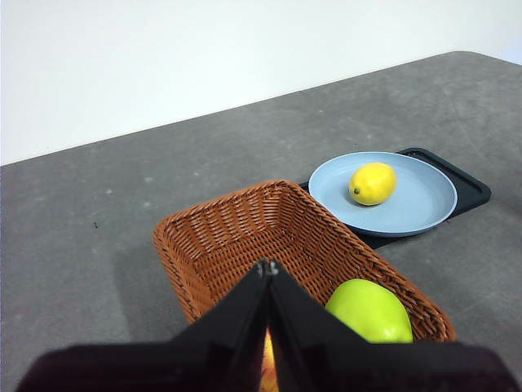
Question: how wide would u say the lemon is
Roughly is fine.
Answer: 6 cm

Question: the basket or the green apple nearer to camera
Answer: the green apple

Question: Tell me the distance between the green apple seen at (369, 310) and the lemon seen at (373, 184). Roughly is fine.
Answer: 23 cm

